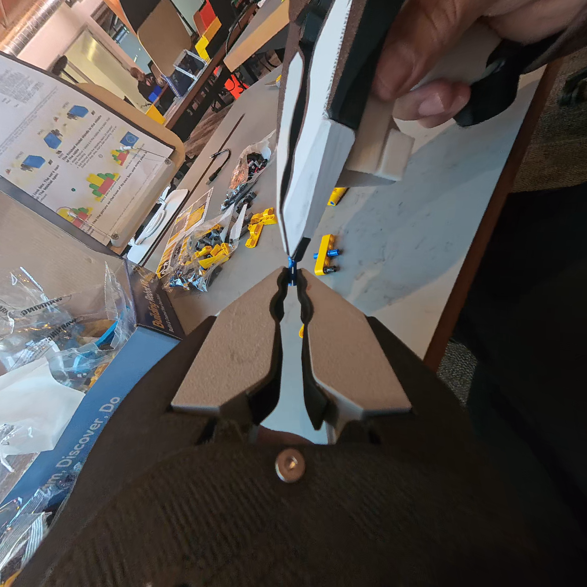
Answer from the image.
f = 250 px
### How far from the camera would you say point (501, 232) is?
approx. 22.9 cm

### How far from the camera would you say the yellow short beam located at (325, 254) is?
approx. 20.4 cm

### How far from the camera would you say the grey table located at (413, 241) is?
approx. 16.9 cm

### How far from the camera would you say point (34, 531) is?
approx. 20.3 cm

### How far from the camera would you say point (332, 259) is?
approx. 20.8 cm

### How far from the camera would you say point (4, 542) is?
approx. 22.1 cm

